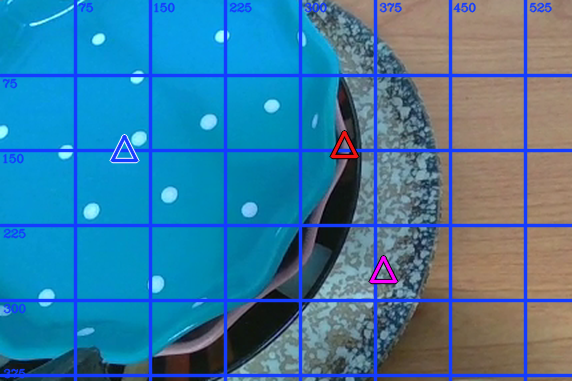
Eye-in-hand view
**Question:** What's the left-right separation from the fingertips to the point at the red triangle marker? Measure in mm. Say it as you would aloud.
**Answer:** Three millimetres left.

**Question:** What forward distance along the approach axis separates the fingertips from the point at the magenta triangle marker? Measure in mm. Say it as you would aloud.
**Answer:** One hundred thirty-eight millimetres.

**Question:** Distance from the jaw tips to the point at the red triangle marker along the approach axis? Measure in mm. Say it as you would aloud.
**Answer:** One hundred thirty-eight millimetres.

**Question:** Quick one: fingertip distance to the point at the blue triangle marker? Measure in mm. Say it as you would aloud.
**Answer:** One hundred eighty-one millimetres.

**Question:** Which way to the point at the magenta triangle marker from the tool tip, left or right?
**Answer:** Right.

